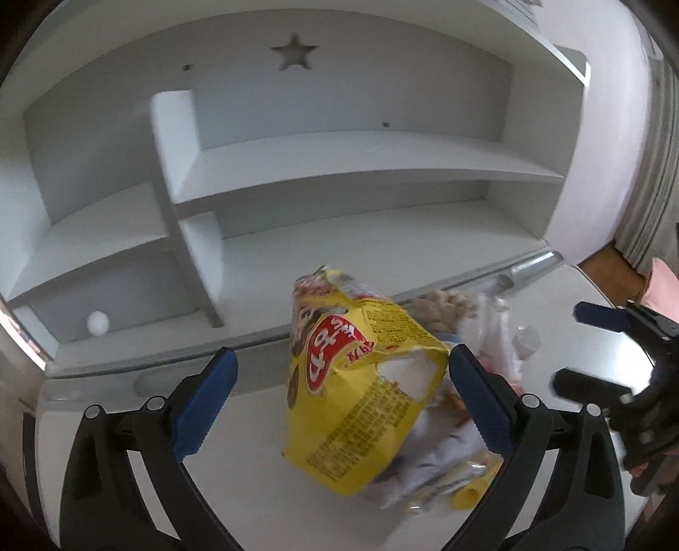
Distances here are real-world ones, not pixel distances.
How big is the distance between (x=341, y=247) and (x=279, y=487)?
0.832 ft

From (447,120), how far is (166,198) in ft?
1.272

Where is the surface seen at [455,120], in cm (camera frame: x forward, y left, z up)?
(32.8, -18.5, 24.8)

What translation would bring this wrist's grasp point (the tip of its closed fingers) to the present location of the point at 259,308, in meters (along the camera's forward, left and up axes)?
(0.100, 0.073, 0.005)

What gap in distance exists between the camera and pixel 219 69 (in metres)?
0.198

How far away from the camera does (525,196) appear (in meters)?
0.359

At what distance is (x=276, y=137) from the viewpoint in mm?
270

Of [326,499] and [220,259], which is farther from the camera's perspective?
[220,259]

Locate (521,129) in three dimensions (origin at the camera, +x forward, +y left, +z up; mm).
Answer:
(316, -318, 257)

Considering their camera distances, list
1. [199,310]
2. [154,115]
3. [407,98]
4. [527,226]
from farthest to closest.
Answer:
[527,226], [407,98], [199,310], [154,115]

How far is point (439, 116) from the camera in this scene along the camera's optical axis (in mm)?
318

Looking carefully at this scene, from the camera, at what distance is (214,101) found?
221mm

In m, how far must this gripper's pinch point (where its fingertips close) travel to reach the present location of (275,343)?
0.093

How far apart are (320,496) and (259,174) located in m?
0.229

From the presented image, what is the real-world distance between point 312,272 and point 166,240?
149 mm

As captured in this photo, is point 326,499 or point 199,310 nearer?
point 326,499

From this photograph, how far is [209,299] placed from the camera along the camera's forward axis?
0.210m

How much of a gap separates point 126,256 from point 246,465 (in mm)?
193

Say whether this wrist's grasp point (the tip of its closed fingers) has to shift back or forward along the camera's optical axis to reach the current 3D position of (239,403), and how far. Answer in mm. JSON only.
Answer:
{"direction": "forward", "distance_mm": 33}

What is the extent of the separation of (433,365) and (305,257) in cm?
22.1

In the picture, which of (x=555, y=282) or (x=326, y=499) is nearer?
(x=326, y=499)

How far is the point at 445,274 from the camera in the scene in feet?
0.897

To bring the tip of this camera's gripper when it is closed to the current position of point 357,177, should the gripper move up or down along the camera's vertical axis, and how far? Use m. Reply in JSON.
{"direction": "up", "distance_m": 0.111}

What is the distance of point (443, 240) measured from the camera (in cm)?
32.6

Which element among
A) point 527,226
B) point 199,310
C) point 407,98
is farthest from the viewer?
point 527,226

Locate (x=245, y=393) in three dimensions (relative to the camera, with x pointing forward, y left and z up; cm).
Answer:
(17.0, 6.9, -8.6)

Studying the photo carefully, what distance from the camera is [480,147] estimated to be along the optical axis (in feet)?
0.959
